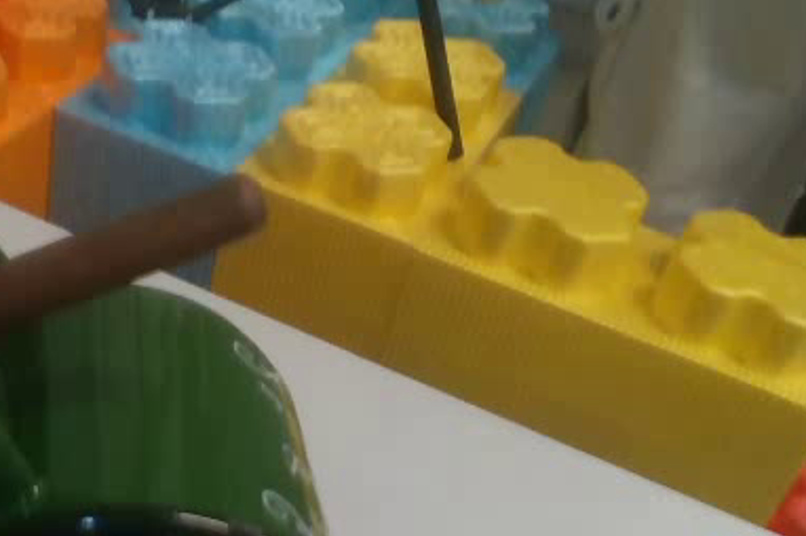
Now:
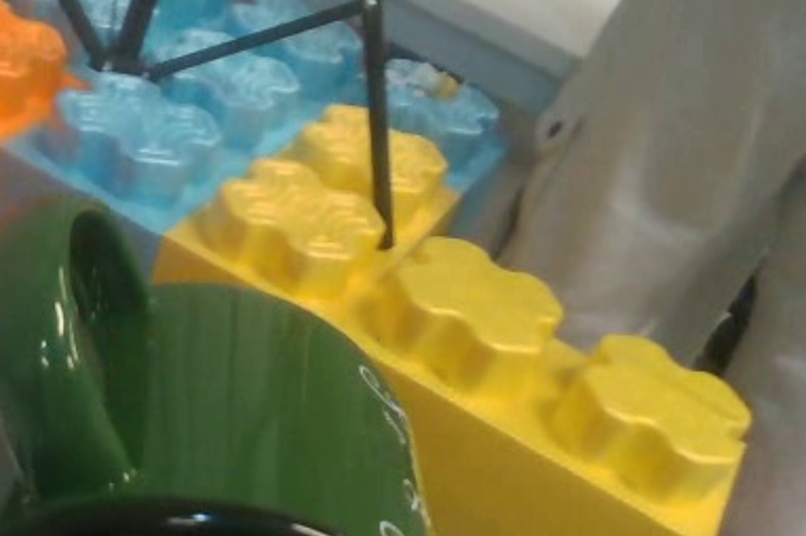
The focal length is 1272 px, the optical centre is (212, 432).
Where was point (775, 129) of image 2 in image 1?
out of view
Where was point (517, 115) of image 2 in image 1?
[568, 7]
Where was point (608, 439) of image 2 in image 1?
[713, 317]
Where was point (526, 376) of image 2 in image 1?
[619, 265]
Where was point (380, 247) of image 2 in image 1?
[450, 157]
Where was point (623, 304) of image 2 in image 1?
[707, 180]
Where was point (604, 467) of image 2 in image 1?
[712, 346]
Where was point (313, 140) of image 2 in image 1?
[366, 59]
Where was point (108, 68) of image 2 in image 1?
[152, 15]
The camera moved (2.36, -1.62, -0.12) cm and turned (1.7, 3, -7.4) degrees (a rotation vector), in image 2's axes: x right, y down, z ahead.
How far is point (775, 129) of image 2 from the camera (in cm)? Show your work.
In image 1: out of view, so can't triangulate
Depth by eye ≈ 98.7 cm
